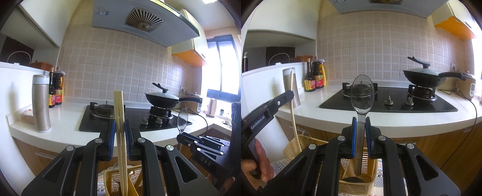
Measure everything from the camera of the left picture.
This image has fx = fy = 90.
Seen from the camera, of the yellow slotted utensil basket at x=114, y=179 and pixel x=141, y=53 the further one is pixel x=141, y=53.
The z-distance from the camera to pixel x=80, y=96 is 78.3 centimetres.
How much farther pixel x=184, y=64 is than pixel x=128, y=42 from the camera: 22.7 centimetres.
Pixel x=197, y=107 sits 82.5 centimetres from the camera.
